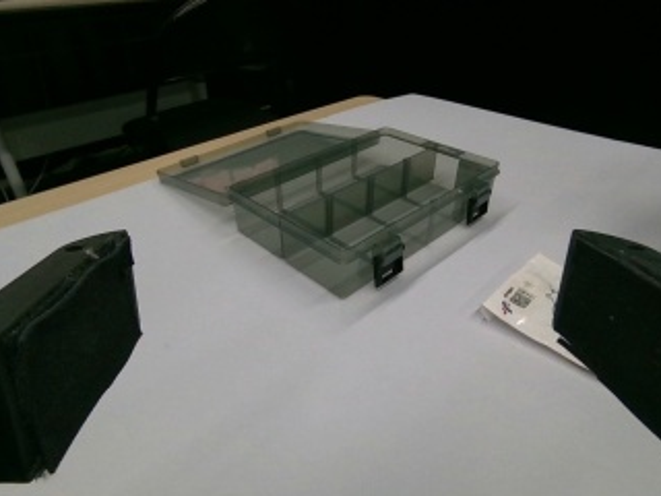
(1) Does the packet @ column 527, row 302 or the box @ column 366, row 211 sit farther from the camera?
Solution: the box
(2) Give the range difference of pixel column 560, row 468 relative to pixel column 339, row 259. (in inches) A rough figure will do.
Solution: about -3 in
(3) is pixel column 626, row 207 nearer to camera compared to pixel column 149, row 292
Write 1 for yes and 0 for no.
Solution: 0
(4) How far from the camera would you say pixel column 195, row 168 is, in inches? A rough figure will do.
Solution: about 18 in
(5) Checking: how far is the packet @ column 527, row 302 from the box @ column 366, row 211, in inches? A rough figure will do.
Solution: about 6 in
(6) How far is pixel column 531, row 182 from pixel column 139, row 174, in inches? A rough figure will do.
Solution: about 17 in
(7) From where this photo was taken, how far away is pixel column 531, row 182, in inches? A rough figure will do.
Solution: about 18 in
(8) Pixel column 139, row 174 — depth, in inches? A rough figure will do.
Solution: about 20 in
